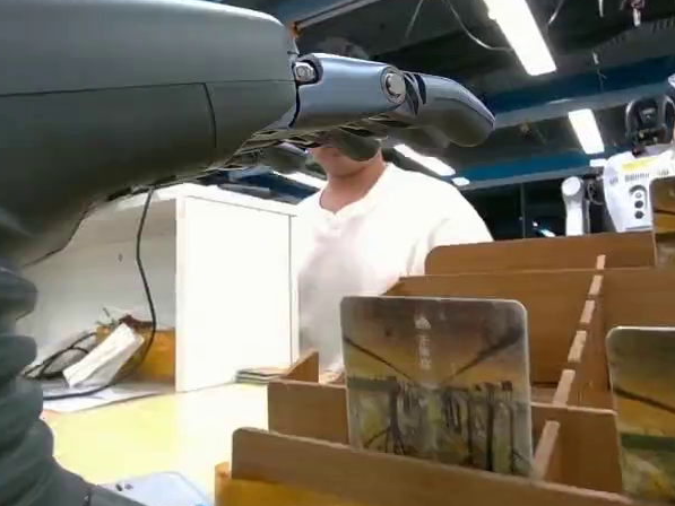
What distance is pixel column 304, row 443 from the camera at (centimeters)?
Roughly 14.2cm from the viewpoint.
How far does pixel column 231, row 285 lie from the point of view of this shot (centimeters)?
Looks like 63.0cm.
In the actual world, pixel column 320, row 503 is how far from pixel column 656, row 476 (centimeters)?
About 8.6cm, straight-line.
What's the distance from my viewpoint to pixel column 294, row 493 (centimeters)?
About 14.5cm.
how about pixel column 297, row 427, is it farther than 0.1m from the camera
yes
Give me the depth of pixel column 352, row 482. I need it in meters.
0.132m from the camera.
